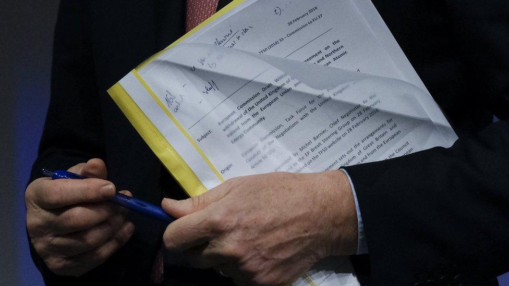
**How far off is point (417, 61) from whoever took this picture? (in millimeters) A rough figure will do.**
692

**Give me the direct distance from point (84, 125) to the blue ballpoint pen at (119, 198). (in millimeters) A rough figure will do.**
248

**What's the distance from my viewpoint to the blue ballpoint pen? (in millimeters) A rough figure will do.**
630

